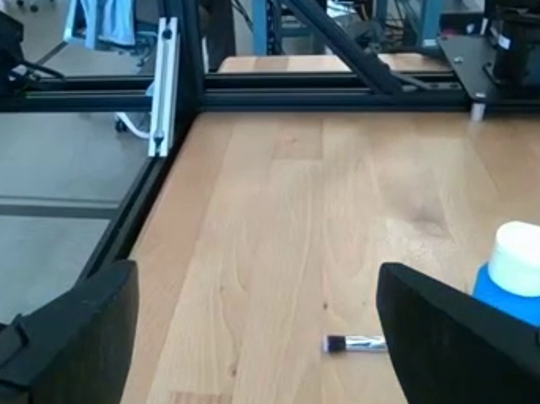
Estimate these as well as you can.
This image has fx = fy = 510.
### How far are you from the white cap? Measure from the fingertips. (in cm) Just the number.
16

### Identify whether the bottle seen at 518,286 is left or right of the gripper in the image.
right

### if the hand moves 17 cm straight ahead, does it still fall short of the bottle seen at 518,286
no

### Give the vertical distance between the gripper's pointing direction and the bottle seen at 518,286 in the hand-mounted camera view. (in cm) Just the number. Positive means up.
-6

